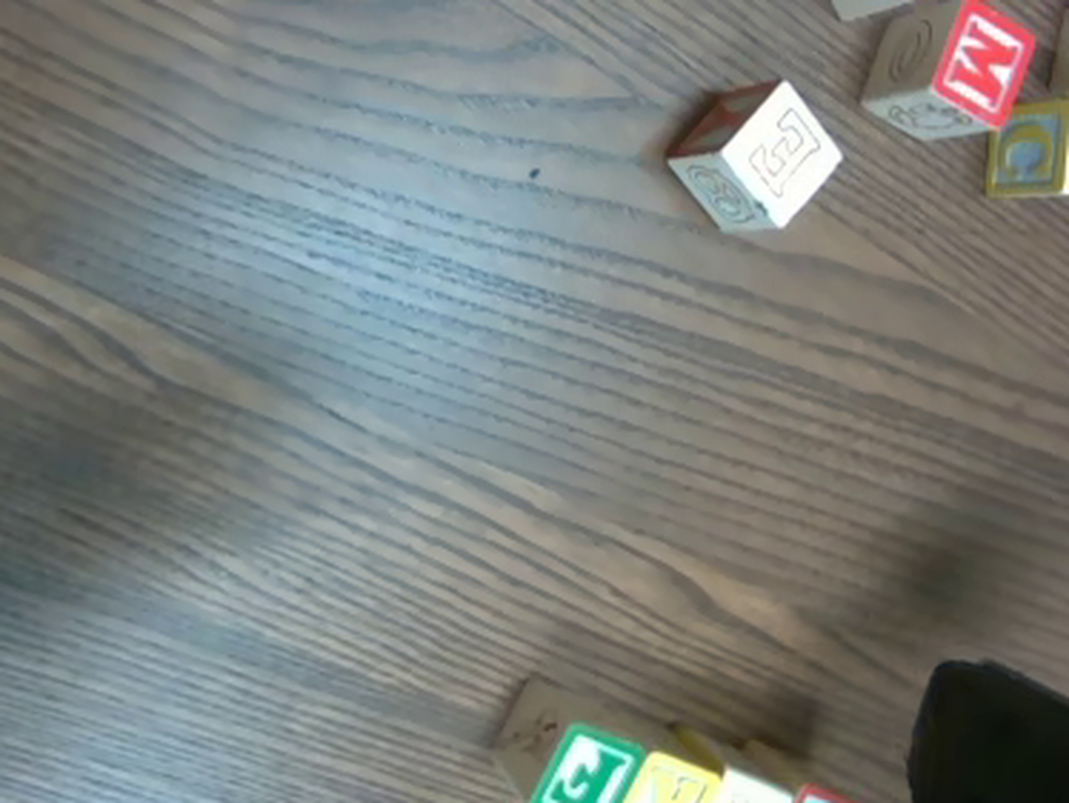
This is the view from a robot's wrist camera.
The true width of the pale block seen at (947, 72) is 42 millimeters.
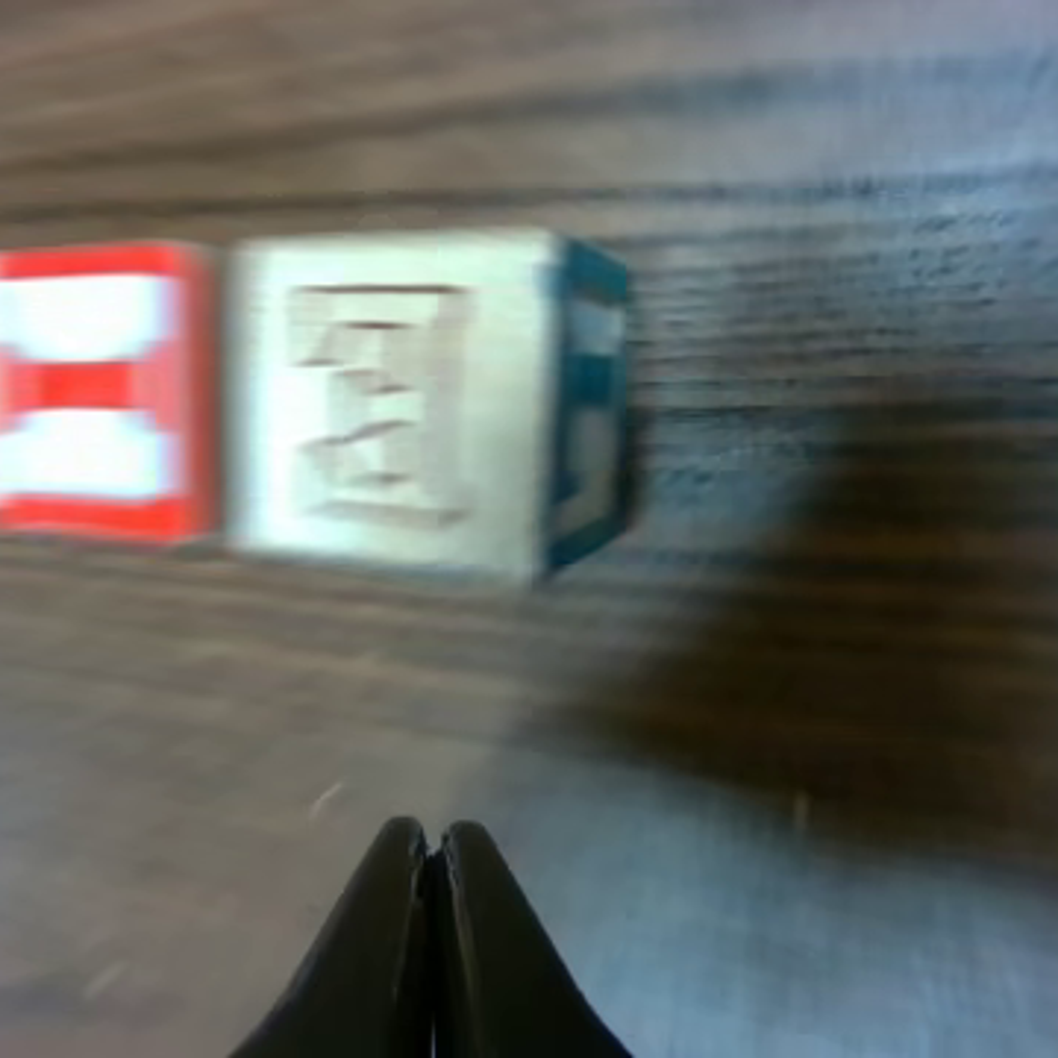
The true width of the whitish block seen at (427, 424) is 40 millimeters.
